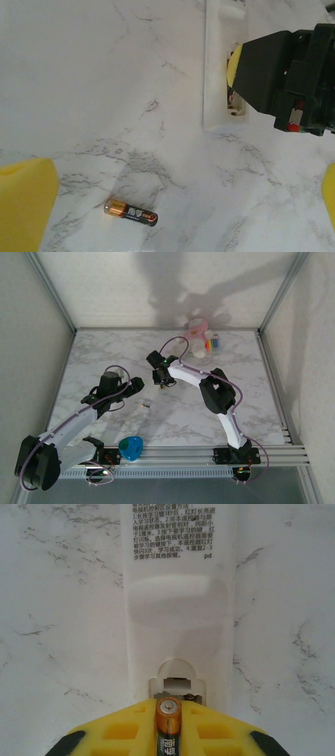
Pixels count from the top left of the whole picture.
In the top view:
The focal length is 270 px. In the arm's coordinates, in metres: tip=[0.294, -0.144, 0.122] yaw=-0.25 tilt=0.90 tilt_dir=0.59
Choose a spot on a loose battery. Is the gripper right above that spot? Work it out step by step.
Loose battery: pixel (131, 210)
Where the gripper would land: (85, 148)
Offset right in the picture ≈ 0.031 m
Offset up in the picture ≈ -0.046 m
Picture right, in the arm's axes = (cos(yaw), sin(yaw)) = (cos(-0.25), sin(-0.25)) = (0.969, -0.247)
Picture up, in the arm's axes = (-sin(yaw), cos(yaw)) = (0.247, 0.969)
Move = offset right · picture right + offset up · picture up = 0.031 · (0.969, -0.247) + (-0.046) · (0.247, 0.969) = (0.019, -0.052) m
New position = tip + move = (0.294, -0.144) + (0.019, -0.052) = (0.313, -0.196) m
Distance to move = √(0.019² + (-0.052)²) = 0.055 m
Lined up (within 0.02 m)? 0.055 ≥ 0.02, so no
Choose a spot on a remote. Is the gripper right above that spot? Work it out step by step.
Remote: pixel (223, 33)
Where the gripper would land: (85, 148)
Offset right in the picture ≈ 0.114 m
Offset up in the picture ≈ 0.100 m
Picture right, in the arm's axes = (cos(yaw), sin(yaw)) = (cos(-0.25), sin(-0.25)) = (0.969, -0.247)
Picture up, in the arm's axes = (-sin(yaw), cos(yaw)) = (0.247, 0.969)
Move = offset right · picture right + offset up · picture up = 0.114 · (0.969, -0.247) + 0.100 · (0.247, 0.969) = (0.135, 0.069) m
New position = tip + move = (0.294, -0.144) + (0.135, 0.069) = (0.429, -0.075) m
Distance to move = √(0.135² + 0.069²) = 0.152 m
Lined up (within 0.02 m)? 0.152 ≥ 0.02, so no
